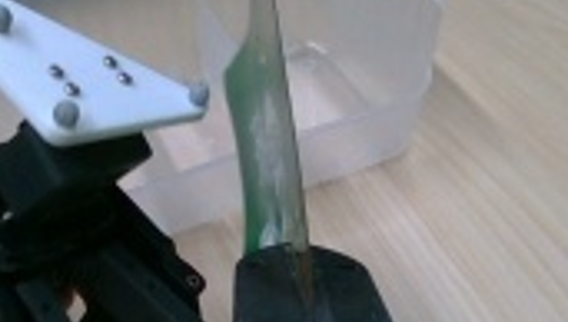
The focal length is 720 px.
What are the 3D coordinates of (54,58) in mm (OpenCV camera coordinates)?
(-67, -30, 209)

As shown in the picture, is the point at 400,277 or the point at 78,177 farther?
the point at 400,277

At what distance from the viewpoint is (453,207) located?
1.320ft

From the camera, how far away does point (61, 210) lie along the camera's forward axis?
0.735 feet

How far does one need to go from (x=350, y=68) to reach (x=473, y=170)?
0.11 meters

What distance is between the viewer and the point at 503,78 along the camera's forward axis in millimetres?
486

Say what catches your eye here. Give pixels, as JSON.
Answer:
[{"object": "packet", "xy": [270, 134]}]

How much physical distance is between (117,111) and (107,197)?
46 millimetres

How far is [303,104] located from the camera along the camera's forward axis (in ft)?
1.55

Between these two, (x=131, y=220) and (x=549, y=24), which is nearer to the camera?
(x=131, y=220)

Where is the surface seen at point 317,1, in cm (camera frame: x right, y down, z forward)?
(2.0, -10.3, 49.1)

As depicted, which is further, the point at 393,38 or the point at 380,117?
the point at 393,38

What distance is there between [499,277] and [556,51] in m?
0.20

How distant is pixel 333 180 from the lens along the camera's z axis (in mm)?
419

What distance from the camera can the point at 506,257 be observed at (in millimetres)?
375

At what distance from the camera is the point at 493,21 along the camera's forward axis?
535 mm

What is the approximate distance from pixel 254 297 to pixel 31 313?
0.14 m

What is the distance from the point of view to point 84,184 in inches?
8.42
